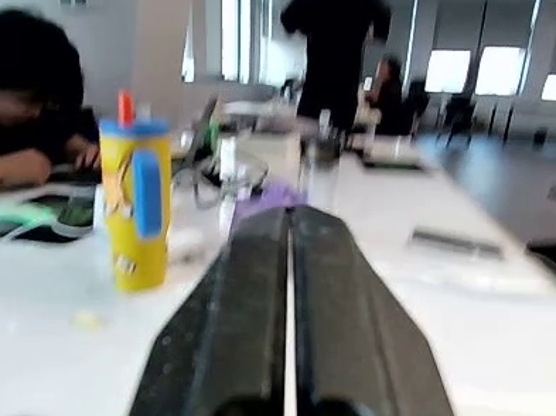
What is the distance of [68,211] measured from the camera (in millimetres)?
845

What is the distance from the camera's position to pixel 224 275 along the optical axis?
6.8 cm

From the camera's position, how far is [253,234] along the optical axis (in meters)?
0.079

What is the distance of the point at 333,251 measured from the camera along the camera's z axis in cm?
7.4

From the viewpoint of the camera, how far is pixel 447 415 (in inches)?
2.22

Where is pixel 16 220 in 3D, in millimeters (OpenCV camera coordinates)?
(-454, 21, 746)

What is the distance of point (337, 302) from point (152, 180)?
492 mm

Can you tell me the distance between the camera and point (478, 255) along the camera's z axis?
743 millimetres

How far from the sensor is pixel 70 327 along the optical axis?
473 millimetres

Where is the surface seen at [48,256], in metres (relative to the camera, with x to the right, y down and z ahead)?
(-0.347, 0.074, 0.651)

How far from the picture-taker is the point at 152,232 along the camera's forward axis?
0.529 meters

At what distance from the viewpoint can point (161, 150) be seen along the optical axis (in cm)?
53.9

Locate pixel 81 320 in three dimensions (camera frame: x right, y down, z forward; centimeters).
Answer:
(-22.5, 12.8, 49.1)
